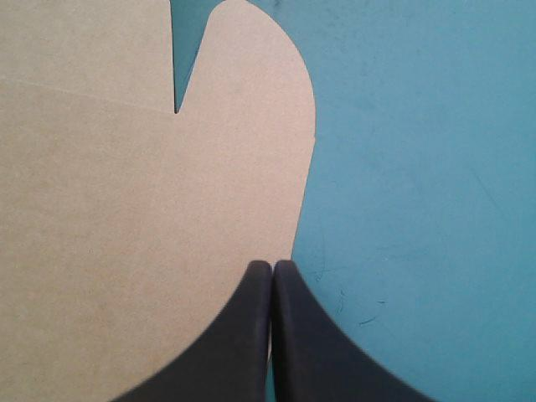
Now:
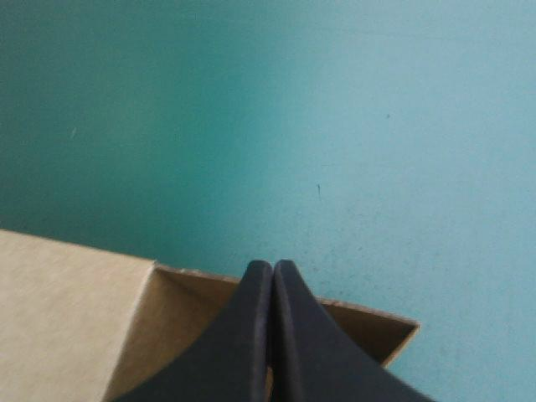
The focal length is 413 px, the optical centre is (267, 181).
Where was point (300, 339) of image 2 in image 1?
on the gripper
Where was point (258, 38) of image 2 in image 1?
out of view
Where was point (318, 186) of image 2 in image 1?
out of view
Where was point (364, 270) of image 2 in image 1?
out of view
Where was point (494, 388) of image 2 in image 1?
out of view
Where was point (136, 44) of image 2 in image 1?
out of view
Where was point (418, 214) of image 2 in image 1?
out of view
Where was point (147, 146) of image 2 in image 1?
out of view
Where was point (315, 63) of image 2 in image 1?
out of view
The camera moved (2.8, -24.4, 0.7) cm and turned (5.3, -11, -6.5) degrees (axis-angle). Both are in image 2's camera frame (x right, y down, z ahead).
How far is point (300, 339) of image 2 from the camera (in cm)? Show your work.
In image 1: it moves with the camera, so can't triangulate
Depth by eye ≈ 7.9 cm
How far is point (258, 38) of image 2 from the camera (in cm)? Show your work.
In image 1: out of view, so can't triangulate
Depth by eye ≈ 42.1 cm
